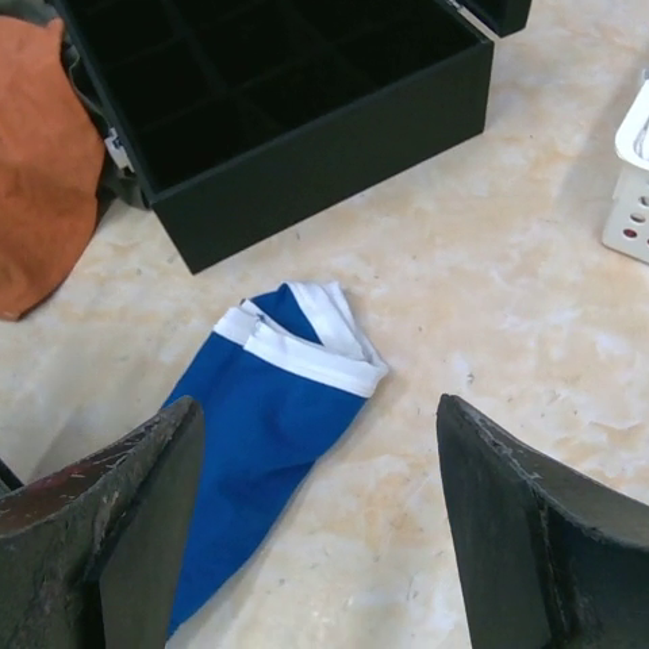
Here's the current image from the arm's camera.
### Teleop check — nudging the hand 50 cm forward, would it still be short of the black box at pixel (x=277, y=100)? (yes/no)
no

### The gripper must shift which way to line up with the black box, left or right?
left

